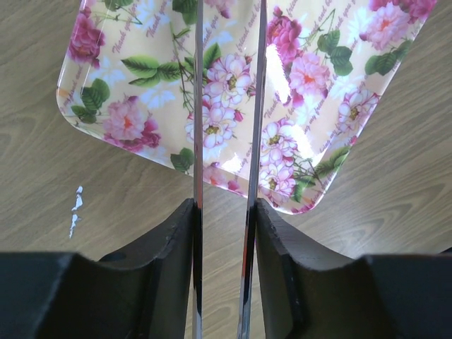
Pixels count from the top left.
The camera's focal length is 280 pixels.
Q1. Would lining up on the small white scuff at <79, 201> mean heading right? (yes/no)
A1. No.

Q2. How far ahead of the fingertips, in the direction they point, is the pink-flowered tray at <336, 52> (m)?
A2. Still 0.121 meters.

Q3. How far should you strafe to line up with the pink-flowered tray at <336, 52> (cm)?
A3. About 8.5 centimeters to the right, I think.

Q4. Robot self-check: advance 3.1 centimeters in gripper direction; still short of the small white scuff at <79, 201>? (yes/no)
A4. Yes.

